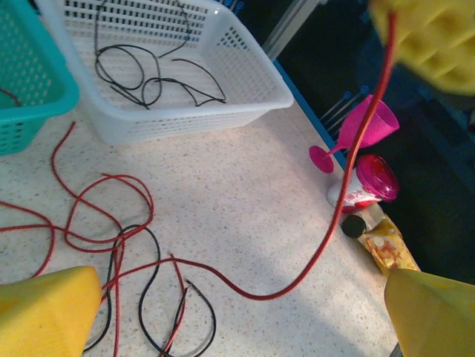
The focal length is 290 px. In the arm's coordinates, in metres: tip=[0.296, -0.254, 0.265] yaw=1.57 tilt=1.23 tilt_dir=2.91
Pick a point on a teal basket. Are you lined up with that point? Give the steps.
Teal basket: pixel (35, 74)
Going straight down, the gripper lands: below the picture
Gap right in the picture ≈ -0.147 m
Gap up in the picture ≈ 0.235 m
Picture right, in the arm's axes = (cos(yaw), sin(yaw)) = (cos(1.57), sin(1.57)) = (0.001, 1.000)
Picture up, in the arm's axes = (-sin(yaw), cos(yaw)) = (-1.000, 0.001)
Move = gap right × picture right + gap up × picture up = -0.147 × (0.001, 1.000) + 0.235 × (-1.000, 0.001) = (-0.235, -0.147) m
Goal = tip + move = (0.296, -0.254) + (-0.235, -0.147) = (0.061, -0.401) m
Distance to move = √((-0.235)² + (-0.147)²) = 0.277 m
Lined up (within 0.02 m)? 0.277 ≥ 0.02, so no
